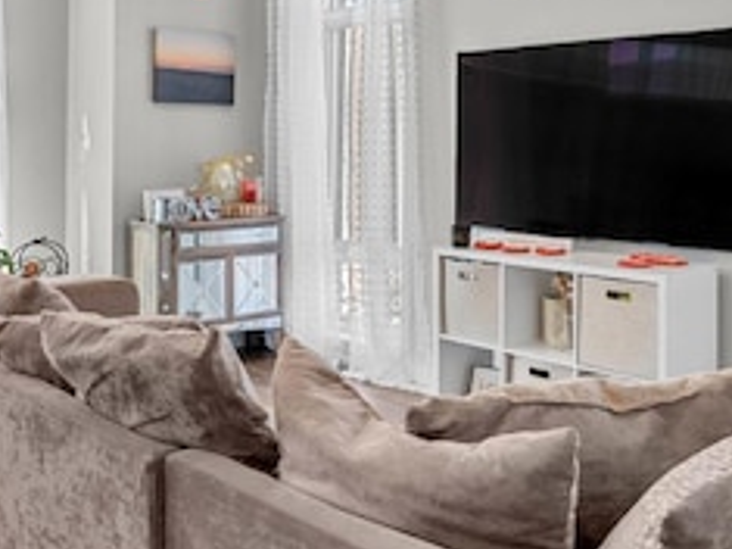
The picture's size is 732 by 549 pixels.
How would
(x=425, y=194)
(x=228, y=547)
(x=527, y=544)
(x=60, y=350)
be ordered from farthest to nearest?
(x=425, y=194) → (x=60, y=350) → (x=228, y=547) → (x=527, y=544)

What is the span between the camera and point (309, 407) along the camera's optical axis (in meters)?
1.61

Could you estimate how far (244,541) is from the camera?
152 centimetres

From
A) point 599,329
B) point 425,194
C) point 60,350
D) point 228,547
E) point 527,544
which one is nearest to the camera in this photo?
point 527,544

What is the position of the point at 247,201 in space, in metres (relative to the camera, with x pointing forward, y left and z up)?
(5.76, 0.69, 0.45)

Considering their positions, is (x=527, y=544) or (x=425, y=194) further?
(x=425, y=194)

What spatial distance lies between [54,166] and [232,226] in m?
1.16

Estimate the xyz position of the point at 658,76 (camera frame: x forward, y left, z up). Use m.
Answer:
(3.83, -1.18, 0.80)

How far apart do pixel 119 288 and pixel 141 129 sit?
168cm

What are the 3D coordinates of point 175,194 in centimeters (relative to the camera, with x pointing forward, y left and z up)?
(547, 105, 46)

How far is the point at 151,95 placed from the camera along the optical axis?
5478mm

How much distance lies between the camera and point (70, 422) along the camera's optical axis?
1.91 meters

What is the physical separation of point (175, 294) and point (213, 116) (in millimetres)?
1168

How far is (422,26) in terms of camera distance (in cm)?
486

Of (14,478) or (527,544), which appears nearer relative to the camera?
(527,544)

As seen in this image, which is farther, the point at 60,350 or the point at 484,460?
the point at 60,350

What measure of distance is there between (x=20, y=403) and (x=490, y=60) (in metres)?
3.03

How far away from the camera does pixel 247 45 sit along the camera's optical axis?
5.92 m

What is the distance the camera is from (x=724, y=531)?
46.6 inches

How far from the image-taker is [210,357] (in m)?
1.71

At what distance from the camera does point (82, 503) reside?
1874mm

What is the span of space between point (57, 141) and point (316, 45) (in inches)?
64.2

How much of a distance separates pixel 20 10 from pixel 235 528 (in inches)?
186
